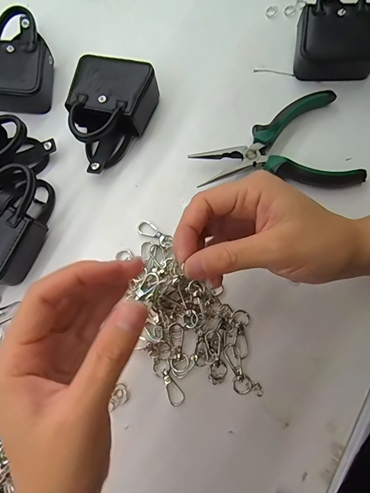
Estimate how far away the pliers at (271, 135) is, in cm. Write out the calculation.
Opposite edges: (188, 157), (336, 97)
True size across the line of sight ≈ 15.2 cm
Size in the image = √((336 - 188)² + (157 - 97)²) = 160 px
Focal length ≈ 330 px
Distance = focal length × true size / size in the image = 330 × 15.2 / 160 = 31.4 cm
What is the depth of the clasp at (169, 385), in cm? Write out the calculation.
Opposite edges: (156, 358), (180, 405)
True size across the line of sight ≈ 4.4 cm
Size in the image = √((180 - 156)² + (405 - 358)²) = 53 px
Distance = focal length × true size / size in the image = 330 × 4.4 / 53 = 27.4 cm
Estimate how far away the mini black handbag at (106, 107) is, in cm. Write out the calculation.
Opposite edges: (98, 55), (98, 173)
True size across the line of sight ≈ 11.4 cm
Size in the image = 173 - 55 = 118 px
Distance = focal length × true size / size in the image = 330 × 11.4 / 118 = 31.9 cm
